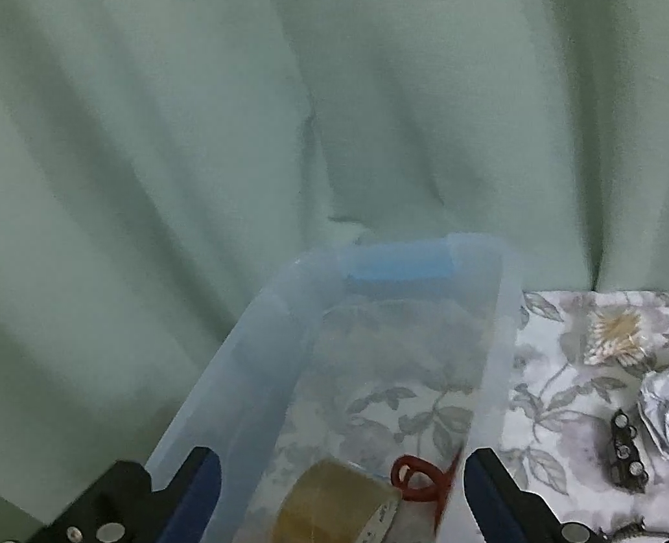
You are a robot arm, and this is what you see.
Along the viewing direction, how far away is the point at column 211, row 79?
The camera is 12.7 inches from the point at column 211, row 79.
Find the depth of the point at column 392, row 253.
Roughly 12.3 inches from the viewpoint.
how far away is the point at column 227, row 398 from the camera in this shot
11.2 inches from the camera.
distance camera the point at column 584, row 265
It's about 14.3 inches away.
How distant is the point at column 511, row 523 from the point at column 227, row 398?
Approximately 9.9 inches.
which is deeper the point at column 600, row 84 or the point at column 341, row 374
The point at column 341, row 374 is the more distant one.
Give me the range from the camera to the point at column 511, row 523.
Maybe 2.6 inches.
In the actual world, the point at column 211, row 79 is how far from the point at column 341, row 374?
13.4 inches
